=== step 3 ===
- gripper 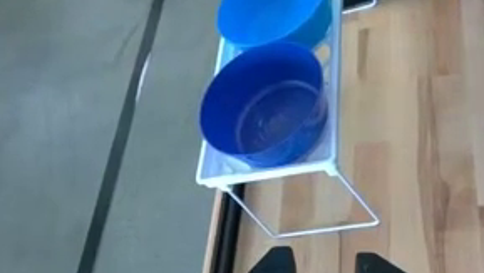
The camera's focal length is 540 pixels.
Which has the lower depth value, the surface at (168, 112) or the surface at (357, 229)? The surface at (357, 229)
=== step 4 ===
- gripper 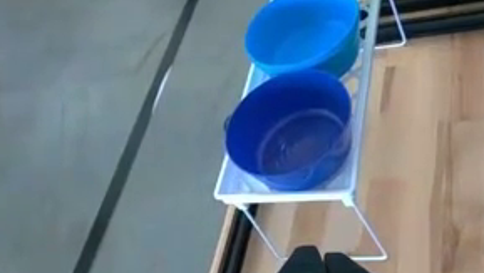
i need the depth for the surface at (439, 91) 0.67 m
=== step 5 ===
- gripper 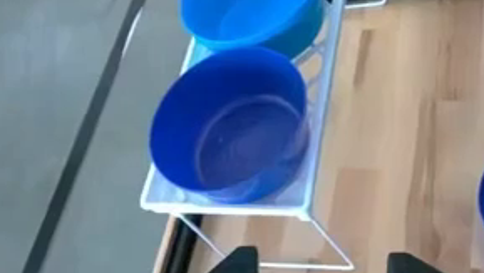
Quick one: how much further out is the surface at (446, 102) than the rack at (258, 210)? 0.16 m
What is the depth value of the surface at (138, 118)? 1.96 m
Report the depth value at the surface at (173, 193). 0.41 m
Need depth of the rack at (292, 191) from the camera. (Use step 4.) 0.47 m
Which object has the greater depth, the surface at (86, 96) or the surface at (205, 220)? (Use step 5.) The surface at (86, 96)
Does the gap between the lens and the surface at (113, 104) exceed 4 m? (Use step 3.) No
